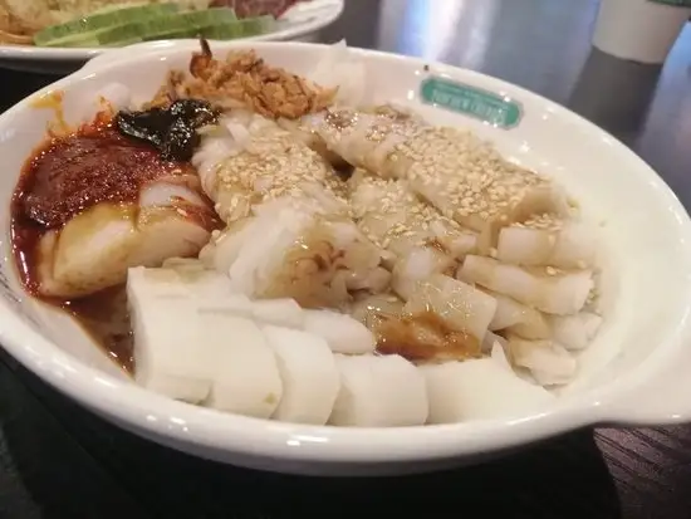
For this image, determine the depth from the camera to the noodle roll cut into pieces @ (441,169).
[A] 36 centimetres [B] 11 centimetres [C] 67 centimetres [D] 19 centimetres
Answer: A
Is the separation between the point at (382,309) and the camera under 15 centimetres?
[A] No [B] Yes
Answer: A
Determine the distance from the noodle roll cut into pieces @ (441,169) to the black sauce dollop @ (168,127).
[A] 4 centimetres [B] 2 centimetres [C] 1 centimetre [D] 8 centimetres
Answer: D
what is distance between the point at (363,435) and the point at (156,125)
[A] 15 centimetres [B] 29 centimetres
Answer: A
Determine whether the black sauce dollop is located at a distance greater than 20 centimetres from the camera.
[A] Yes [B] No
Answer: A
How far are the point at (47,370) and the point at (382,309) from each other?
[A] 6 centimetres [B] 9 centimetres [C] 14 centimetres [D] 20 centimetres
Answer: B
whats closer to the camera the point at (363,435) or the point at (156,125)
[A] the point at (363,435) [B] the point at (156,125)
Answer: A
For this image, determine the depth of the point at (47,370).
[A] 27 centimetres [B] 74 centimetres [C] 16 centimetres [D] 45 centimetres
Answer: A
